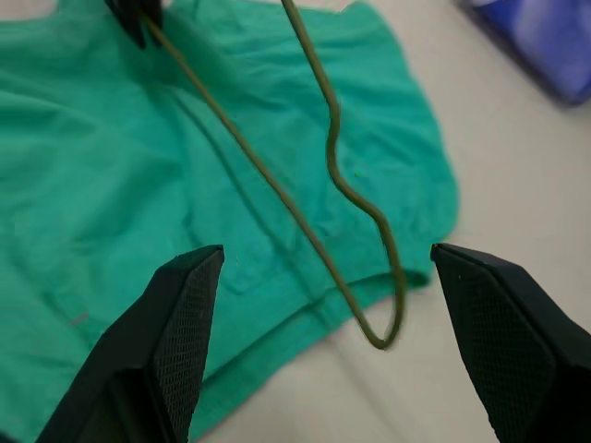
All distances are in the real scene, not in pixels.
1. What's the as-the-crow-flies distance from the point at (x=576, y=40) to the point at (x=497, y=283)?
About 20.6 in.
2. How far into the scene is the point at (x=461, y=24), counting from the camera?
About 19.0 in.
3. Estimate the distance from the camera to the point at (x=435, y=203).
About 11.1 in.
